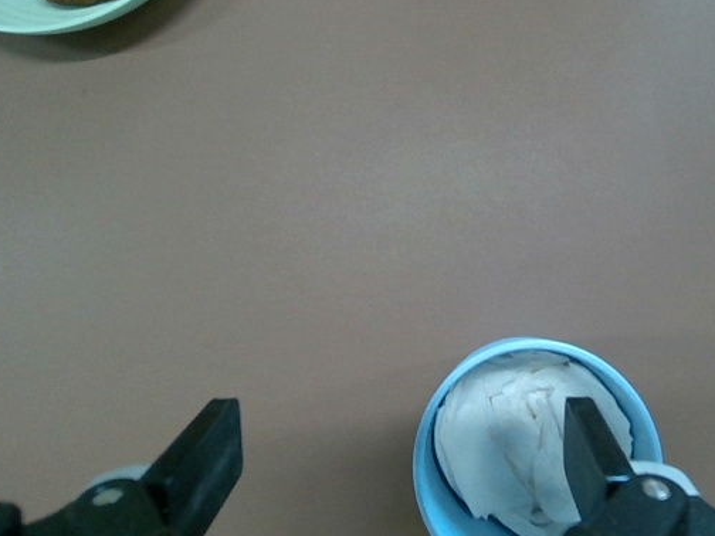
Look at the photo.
**Question:** How far is the plate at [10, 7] from my fingertips?
**Answer:** 330 millimetres

